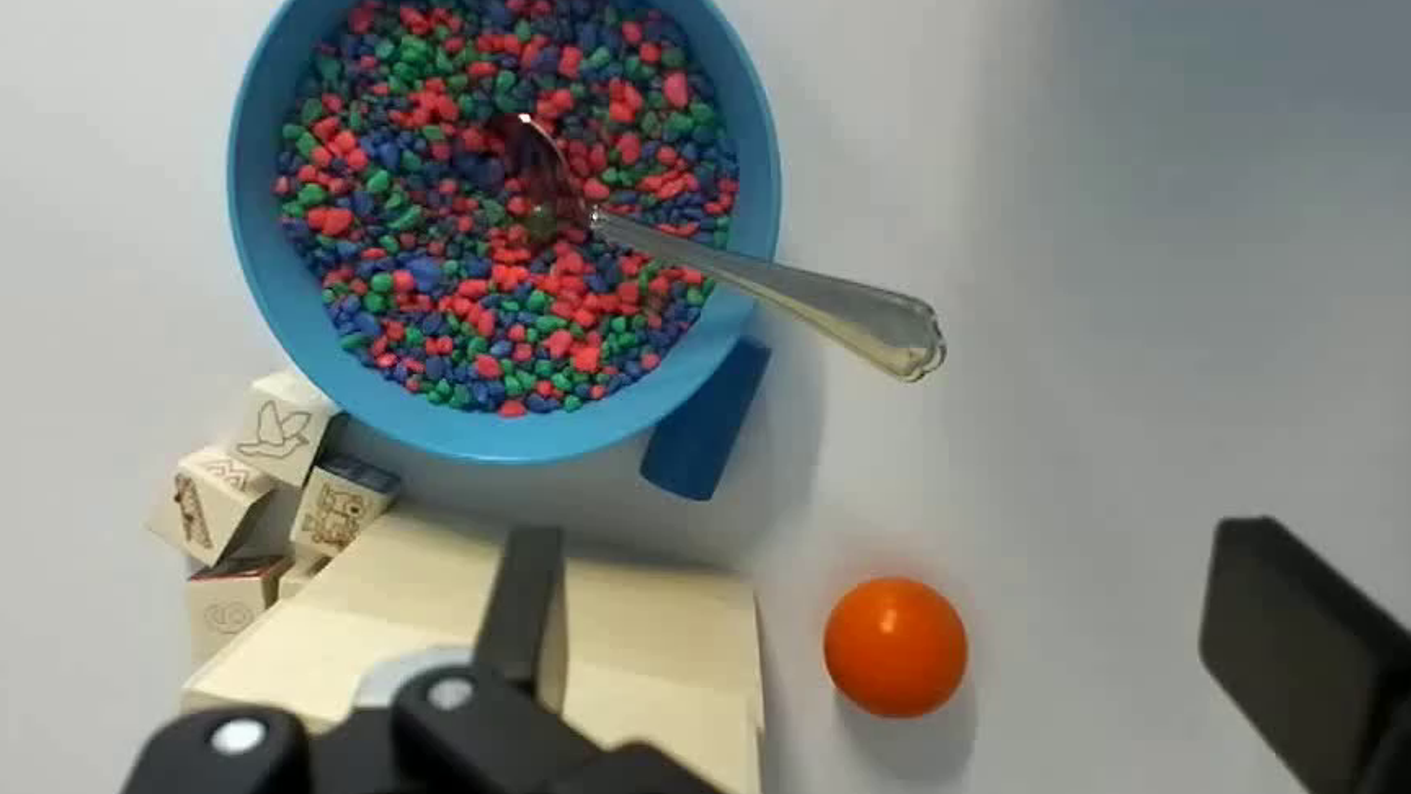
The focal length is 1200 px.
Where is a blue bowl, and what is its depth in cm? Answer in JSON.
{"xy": [257, 178], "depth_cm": 39.9}
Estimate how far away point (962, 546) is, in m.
0.464
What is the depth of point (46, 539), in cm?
48.4
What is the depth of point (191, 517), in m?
0.453
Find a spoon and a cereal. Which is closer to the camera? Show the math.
Spoon: at (760, 278), depth ≈ 35.4 cm
Cereal: at (409, 275), depth ≈ 41.4 cm
Compare the depths: 35.4 < 41.4
Closer: spoon
